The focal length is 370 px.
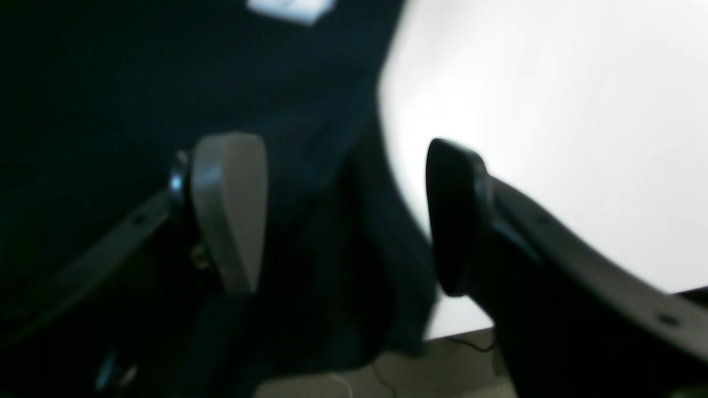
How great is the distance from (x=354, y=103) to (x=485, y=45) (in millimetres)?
89

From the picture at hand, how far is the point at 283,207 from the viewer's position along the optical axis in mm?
171

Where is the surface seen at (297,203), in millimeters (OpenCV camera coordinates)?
(-27, 2, 174)

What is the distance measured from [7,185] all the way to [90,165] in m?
0.03

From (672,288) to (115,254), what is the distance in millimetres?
338

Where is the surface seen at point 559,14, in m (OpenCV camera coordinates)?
(0.127, -0.114, 0.230)

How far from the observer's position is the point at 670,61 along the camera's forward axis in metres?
0.27

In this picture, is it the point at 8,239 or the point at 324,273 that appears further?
the point at 324,273

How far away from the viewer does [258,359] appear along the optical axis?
0.17 metres

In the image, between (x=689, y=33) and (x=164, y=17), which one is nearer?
(x=164, y=17)

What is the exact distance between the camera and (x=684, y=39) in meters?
0.27

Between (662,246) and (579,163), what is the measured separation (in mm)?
95

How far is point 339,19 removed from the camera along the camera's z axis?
0.601 ft

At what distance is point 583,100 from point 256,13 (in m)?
0.20

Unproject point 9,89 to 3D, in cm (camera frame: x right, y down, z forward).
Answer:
(-13.7, -4.4, 14.2)

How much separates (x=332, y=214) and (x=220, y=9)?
0.350 ft

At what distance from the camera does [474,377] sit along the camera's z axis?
3.596 feet

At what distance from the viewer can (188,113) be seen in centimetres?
16.3

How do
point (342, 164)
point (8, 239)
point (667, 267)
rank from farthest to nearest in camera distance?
point (667, 267)
point (342, 164)
point (8, 239)

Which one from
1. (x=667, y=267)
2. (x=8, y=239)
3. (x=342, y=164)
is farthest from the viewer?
(x=667, y=267)

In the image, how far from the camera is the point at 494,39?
0.703ft

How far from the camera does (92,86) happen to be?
151mm
